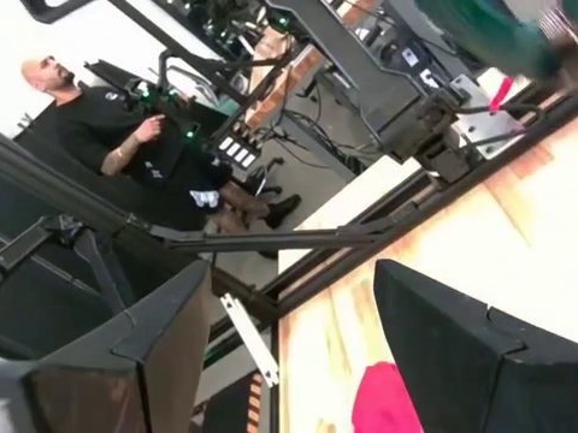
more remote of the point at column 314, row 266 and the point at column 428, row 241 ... The point at column 314, row 266
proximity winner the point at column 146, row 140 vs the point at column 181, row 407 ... The point at column 181, row 407
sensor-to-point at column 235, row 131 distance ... 1.660 meters
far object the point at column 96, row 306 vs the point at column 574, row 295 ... The point at column 96, row 306
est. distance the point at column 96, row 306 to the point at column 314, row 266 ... 1.983 meters
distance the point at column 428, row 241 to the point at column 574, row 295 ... 0.173 meters
